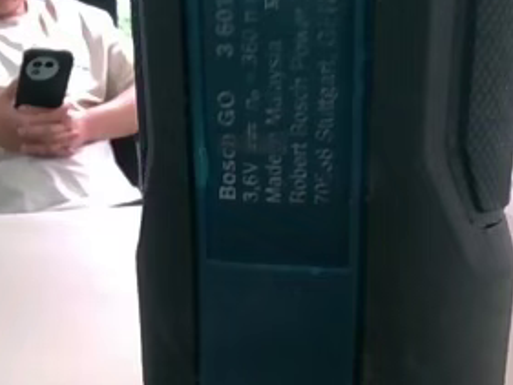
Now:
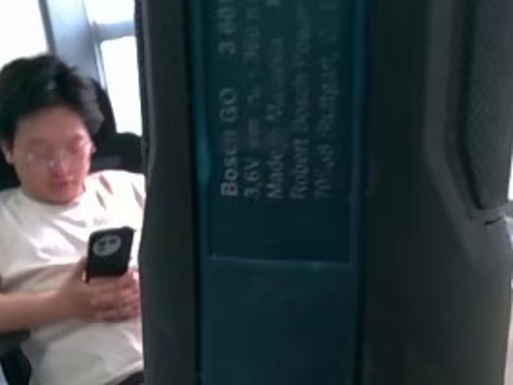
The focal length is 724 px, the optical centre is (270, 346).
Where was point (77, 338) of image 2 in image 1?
out of view
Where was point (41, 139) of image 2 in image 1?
out of view
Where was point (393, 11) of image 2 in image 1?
on the gripper
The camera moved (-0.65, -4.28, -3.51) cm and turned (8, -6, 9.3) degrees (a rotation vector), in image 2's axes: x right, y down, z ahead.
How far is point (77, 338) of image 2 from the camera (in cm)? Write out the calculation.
In image 1: out of view, so can't triangulate
Depth by eye ≈ 134.3 cm
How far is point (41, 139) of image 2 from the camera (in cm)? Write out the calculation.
In image 1: out of view, so can't triangulate
Depth by eye ≈ 129.9 cm
